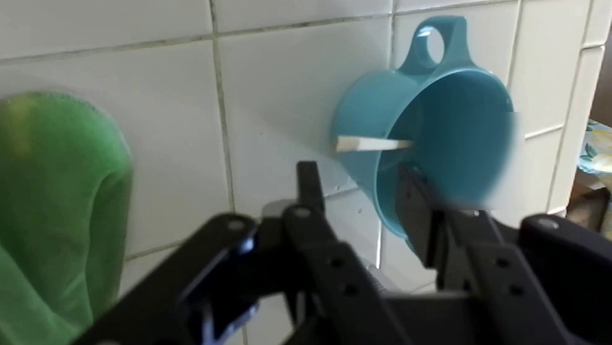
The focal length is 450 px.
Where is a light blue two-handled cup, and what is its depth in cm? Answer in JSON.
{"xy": [432, 104], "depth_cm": 27.3}
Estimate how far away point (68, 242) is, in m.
0.211
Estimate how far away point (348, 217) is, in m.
0.309
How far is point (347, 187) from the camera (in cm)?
29.9
